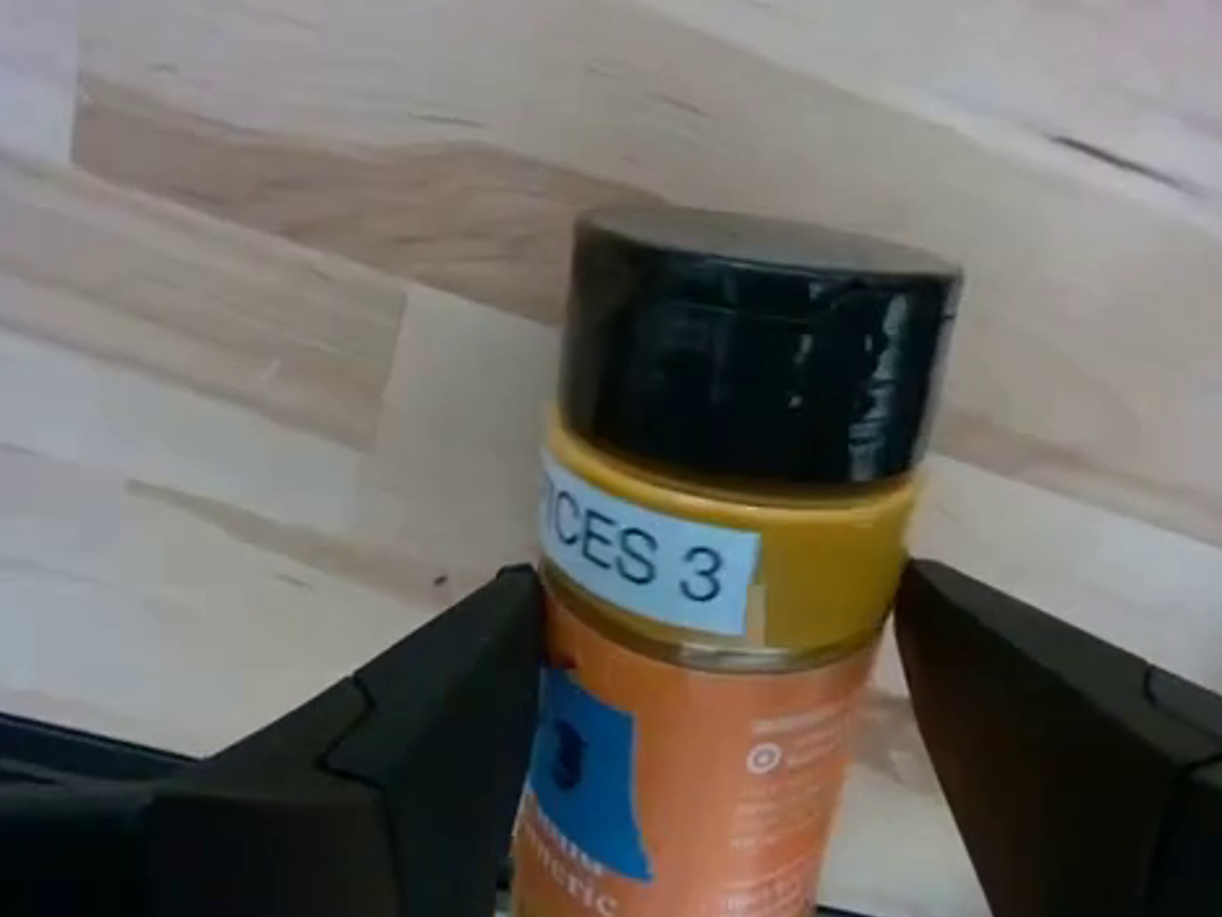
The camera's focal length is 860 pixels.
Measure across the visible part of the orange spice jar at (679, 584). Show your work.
Actual size ≈ 4.1 cm
Endpoints: (541, 565), (887, 614)
Size in the image = √((887 - 541)² + (614 - 565)²) = 349 px
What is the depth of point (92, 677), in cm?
14.4
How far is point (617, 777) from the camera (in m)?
0.099
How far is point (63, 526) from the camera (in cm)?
13.3
